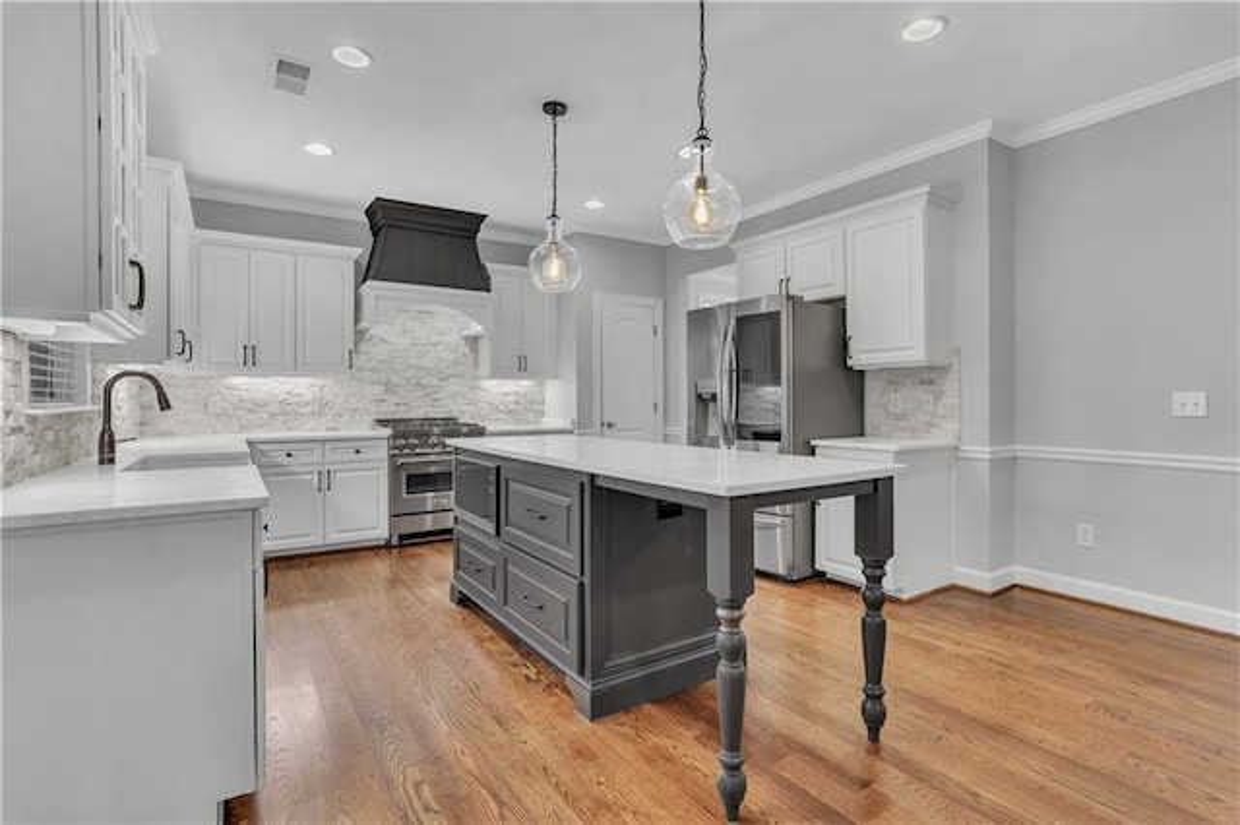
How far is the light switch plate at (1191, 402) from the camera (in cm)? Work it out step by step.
Edges: (1170, 404), (1208, 404)
Physical size: about 19.2 cm
Size in the image = 1208 - 1170 = 38 px
Focal length: about 650 px
Distance = focal length * physical size / size in the image = 650 * 19.2 / 38 = 328.4 cm
